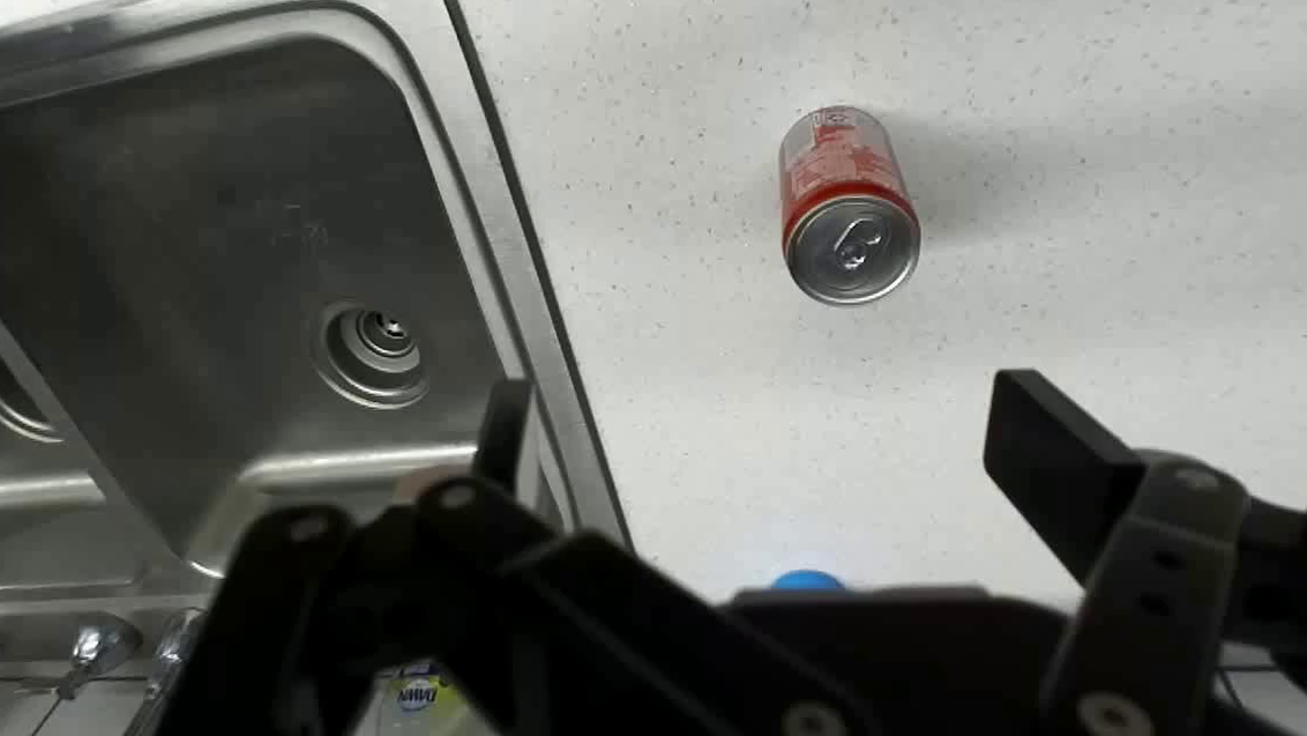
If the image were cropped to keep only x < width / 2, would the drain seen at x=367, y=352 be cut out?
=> no
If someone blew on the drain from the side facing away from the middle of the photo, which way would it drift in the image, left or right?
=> right
